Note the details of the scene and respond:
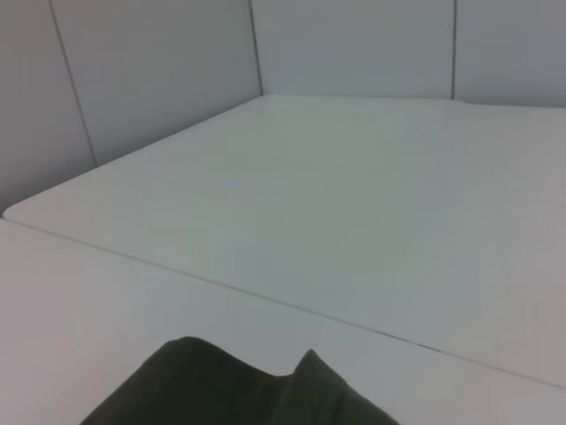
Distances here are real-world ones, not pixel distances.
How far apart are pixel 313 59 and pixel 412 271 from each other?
0.670 meters

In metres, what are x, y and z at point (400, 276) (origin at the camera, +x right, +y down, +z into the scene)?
(0.093, 0.052, 0.446)

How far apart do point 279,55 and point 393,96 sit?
0.252m

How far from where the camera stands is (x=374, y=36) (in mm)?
932

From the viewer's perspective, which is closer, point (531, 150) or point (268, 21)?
point (531, 150)

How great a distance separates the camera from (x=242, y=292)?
45.7cm

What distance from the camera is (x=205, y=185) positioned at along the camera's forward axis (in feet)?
2.311

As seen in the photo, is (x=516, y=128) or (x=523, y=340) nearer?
(x=523, y=340)

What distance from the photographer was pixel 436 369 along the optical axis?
0.345m

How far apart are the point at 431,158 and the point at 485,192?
12.2 centimetres

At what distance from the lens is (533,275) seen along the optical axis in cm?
42.3

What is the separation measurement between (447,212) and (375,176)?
0.130 meters

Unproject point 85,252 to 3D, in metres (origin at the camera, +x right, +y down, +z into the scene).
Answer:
(-0.216, 0.041, 0.573)

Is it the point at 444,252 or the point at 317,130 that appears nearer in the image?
the point at 444,252

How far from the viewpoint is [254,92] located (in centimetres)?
111.0

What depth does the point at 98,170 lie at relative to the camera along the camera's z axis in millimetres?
823

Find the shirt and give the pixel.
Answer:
[229,390]

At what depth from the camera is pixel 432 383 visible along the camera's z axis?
1.098 feet
